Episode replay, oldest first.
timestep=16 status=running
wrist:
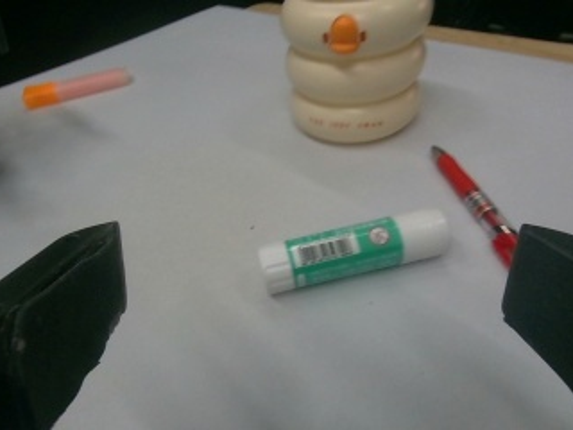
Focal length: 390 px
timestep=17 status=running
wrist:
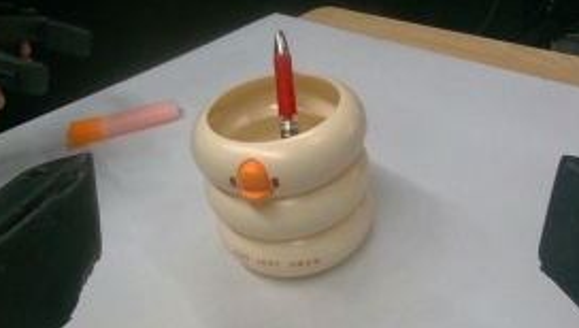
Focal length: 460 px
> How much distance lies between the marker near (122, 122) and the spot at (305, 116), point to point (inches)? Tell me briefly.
Roughly 9.5 inches in a straight line.
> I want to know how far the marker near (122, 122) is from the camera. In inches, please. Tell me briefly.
Roughly 18.3 inches.
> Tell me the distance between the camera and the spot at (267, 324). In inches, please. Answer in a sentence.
The camera is 10.5 inches from the spot at (267, 324).
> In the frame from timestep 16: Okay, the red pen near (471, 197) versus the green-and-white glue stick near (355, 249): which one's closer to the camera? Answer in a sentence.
That's the green-and-white glue stick.
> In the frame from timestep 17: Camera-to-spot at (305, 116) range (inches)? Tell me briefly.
Roughly 12.0 inches from the viewpoint.
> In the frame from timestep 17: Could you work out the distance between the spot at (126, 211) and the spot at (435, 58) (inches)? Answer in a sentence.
I'd say 13.6 inches.
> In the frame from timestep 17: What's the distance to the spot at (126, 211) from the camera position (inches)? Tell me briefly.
About 14.5 inches from the camera.
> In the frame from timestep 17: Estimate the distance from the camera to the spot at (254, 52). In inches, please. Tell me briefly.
Somewhere near 23.1 inches.
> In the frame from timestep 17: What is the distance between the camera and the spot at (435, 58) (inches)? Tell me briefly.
Roughly 19.4 inches.
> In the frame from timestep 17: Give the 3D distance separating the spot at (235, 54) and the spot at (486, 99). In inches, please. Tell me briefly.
Just about 12.2 inches.
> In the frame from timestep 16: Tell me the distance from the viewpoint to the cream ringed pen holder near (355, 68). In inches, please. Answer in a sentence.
That's 10.0 inches.
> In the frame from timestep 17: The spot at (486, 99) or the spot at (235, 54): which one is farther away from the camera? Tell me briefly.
The spot at (235, 54).
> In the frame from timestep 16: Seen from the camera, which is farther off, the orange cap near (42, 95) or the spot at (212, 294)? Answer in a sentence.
The orange cap near (42, 95) is deeper.
